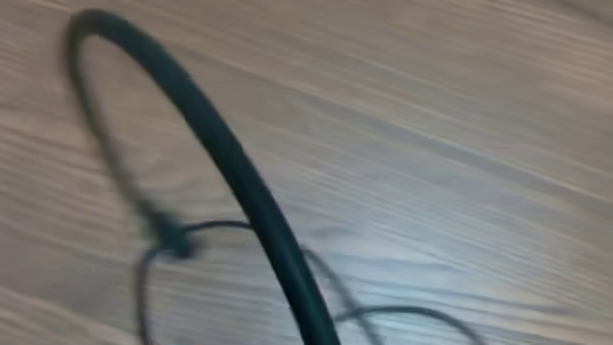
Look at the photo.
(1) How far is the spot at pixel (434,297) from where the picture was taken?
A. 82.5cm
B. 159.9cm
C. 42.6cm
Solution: C
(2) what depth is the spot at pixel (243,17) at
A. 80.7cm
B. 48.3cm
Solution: B
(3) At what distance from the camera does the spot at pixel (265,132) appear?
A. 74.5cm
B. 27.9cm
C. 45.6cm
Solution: C
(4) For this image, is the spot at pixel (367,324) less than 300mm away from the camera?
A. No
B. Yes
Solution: A
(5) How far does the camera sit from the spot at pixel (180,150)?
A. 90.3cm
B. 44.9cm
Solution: B
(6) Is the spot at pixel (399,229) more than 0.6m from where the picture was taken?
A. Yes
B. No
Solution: B
